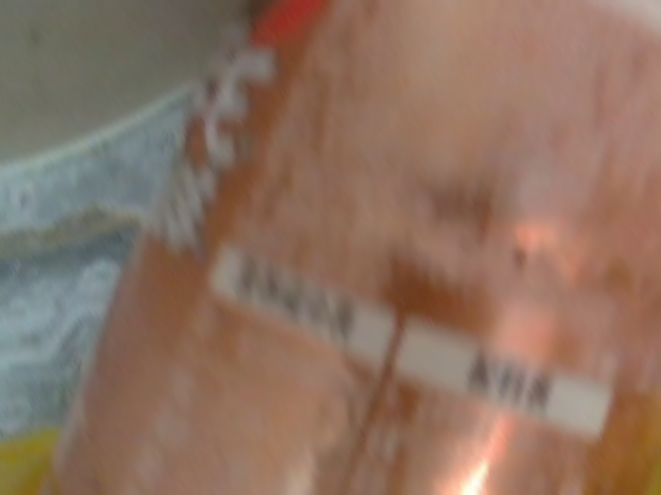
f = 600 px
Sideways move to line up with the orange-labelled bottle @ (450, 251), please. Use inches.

right: 0.3 inches

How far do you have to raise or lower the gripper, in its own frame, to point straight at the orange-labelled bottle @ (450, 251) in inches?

up: 1.8 inches

